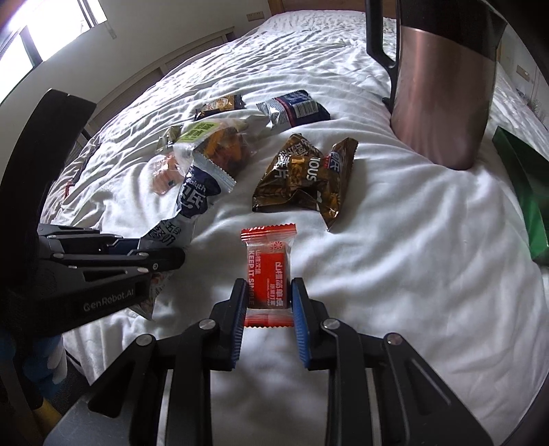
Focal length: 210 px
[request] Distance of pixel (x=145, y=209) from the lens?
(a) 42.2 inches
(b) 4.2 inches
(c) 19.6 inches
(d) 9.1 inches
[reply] d
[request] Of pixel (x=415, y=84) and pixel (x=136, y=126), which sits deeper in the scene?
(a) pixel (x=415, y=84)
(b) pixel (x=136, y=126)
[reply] b
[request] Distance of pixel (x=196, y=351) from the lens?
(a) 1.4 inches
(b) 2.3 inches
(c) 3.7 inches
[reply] b
